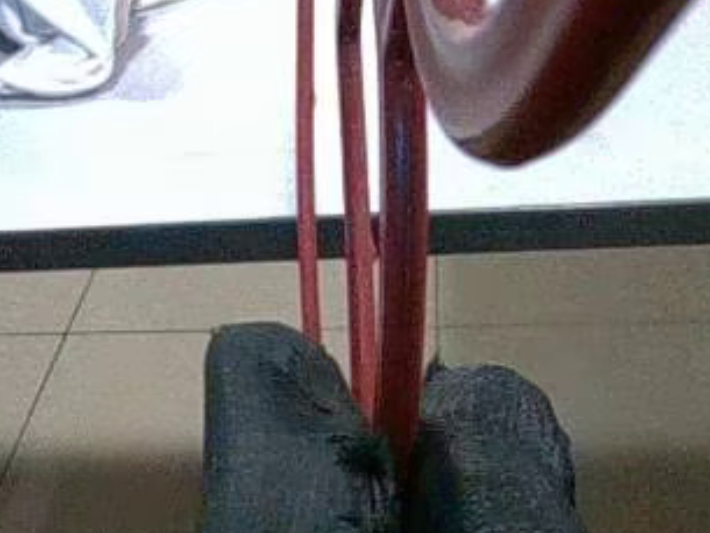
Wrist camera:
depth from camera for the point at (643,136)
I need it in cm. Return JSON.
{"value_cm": 32.6}
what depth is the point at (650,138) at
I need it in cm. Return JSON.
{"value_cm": 32.4}
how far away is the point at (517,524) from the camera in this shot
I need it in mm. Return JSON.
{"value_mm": 65}
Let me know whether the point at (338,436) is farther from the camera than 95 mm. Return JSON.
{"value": false}
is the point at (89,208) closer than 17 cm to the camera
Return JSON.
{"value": false}
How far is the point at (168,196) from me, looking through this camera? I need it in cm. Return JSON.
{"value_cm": 31.8}
